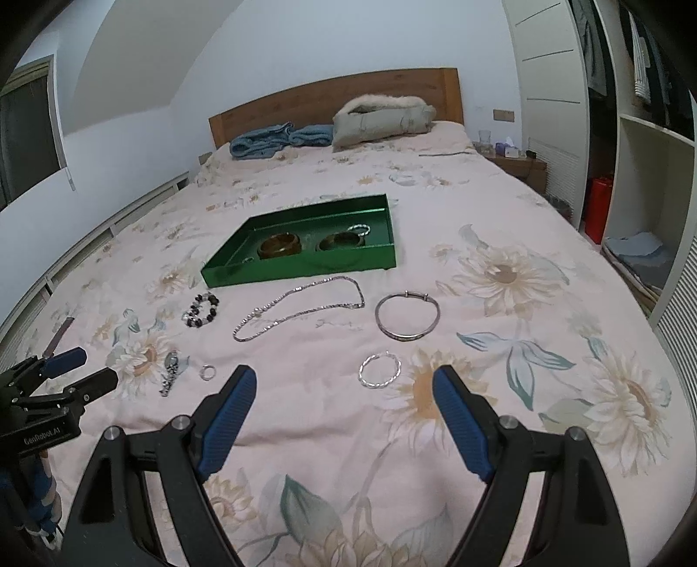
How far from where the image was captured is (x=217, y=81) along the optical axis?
1.416m

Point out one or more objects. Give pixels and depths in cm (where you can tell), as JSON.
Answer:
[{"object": "twisted silver ring bracelet", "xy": [379, 370]}, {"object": "wardrobe", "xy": [645, 131]}, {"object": "wristwatch", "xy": [170, 371], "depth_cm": 26.1}, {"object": "small ring", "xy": [208, 372]}, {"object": "silver bangle", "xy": [407, 314]}, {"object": "green tray", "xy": [301, 273], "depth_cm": 36.1}]

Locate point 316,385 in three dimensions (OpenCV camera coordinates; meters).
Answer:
(-0.026, 0.080, 0.226)

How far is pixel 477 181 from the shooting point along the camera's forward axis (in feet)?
1.953

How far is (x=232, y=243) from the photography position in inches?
18.66

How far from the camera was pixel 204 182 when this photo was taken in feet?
4.595

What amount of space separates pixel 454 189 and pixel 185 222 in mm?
837

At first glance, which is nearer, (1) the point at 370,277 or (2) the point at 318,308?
(2) the point at 318,308

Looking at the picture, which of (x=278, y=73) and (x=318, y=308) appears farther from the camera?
(x=278, y=73)

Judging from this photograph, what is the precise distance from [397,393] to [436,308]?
0.356ft

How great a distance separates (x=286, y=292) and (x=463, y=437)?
29.1cm

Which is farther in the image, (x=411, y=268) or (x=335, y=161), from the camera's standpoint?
(x=335, y=161)

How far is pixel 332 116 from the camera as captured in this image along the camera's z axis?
4.938 feet

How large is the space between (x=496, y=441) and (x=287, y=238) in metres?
0.447

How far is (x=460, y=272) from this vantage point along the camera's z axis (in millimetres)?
304

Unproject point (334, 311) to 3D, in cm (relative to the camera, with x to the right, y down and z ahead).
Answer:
(-1.1, 1.9, 29.6)

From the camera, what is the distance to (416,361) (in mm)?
224

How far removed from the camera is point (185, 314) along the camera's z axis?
34.7 centimetres
